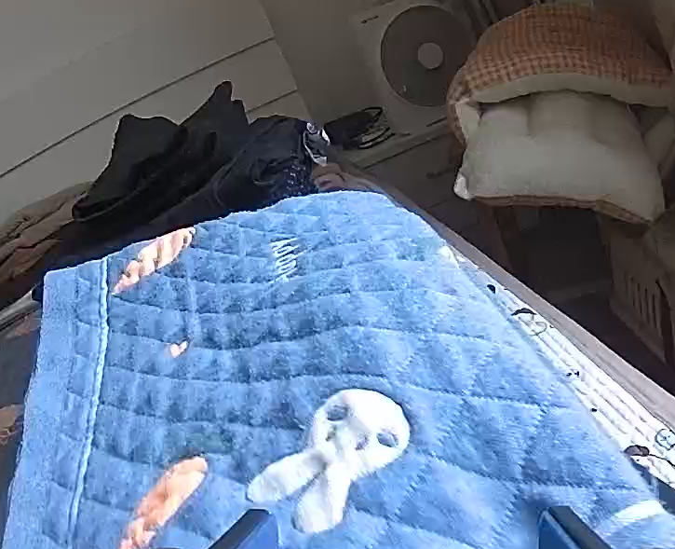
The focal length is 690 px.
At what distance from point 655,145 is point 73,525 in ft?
3.87

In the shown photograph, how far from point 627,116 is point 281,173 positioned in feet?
2.69

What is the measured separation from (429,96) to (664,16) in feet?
2.69

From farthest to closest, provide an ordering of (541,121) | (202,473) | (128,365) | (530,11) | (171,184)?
(530,11), (541,121), (171,184), (128,365), (202,473)

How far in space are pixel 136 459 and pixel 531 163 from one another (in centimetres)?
97.8

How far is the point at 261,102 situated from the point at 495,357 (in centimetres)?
171.1

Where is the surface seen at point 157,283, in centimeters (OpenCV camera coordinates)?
(-11.5, 0.4, 43.6)

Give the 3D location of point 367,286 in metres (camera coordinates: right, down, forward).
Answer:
(0.013, 0.005, 0.312)

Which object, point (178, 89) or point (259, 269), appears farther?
point (178, 89)

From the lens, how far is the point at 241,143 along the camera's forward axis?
69.6 centimetres

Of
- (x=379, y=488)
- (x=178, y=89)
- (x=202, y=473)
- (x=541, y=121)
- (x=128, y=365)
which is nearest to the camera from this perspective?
(x=379, y=488)

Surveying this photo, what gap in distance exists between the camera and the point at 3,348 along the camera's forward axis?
4.176 ft

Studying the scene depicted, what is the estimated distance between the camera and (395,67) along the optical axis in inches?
70.18

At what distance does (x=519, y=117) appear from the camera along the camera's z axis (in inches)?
47.26

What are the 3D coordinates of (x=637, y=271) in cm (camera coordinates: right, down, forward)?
(51.2, -1.3, 111.7)

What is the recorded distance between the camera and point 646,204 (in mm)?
1095

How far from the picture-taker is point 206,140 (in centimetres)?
66.6

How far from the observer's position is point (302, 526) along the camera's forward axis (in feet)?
0.67

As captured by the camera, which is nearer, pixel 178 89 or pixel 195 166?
pixel 195 166

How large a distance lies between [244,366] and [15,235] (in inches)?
55.03

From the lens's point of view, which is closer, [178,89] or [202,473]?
[202,473]

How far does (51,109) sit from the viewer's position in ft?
5.82

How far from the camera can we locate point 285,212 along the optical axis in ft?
1.50
